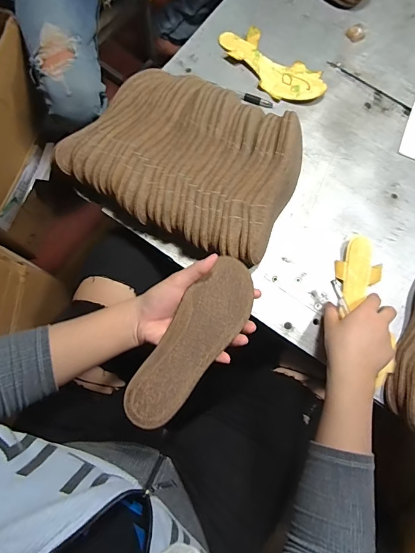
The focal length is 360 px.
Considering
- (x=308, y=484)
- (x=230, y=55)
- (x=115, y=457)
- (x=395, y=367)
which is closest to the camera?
(x=308, y=484)

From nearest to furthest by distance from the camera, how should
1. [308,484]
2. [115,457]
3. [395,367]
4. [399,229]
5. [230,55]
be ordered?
[308,484], [115,457], [395,367], [399,229], [230,55]

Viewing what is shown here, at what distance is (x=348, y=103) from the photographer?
0.612 meters

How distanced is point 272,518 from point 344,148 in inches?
22.93

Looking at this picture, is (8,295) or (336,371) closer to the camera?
(336,371)

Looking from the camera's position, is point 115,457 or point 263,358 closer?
point 115,457

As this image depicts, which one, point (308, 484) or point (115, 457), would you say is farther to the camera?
point (115, 457)

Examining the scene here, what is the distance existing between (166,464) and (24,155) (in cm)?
70.8

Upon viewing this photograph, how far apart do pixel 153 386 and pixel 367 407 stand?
0.791 ft

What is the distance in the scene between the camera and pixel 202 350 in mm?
412

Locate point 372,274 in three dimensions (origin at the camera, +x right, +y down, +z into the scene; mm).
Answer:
(248, -2, 540)

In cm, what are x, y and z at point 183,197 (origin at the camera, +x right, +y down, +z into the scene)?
(-3.4, -11.2, 50.7)

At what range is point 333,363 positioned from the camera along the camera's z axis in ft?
1.399

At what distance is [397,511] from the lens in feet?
2.810

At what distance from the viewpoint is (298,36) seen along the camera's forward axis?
647mm

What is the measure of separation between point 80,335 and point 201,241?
19.8 centimetres

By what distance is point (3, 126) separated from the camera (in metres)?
0.712

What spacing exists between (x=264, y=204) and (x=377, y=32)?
1.413 feet

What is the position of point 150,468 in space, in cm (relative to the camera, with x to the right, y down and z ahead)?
(-7.1, 23.7, 44.4)

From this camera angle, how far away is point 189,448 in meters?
0.530

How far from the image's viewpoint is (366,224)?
0.568 m

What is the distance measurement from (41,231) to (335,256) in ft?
2.582

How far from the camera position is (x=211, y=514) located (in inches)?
18.87
